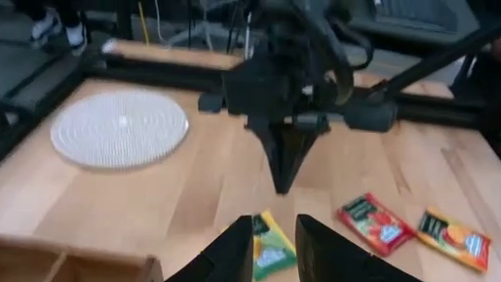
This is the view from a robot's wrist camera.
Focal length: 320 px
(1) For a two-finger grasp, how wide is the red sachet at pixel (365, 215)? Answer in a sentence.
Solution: A gripper closing on the red sachet at pixel (365, 215) needs an opening of about 75 millimetres.
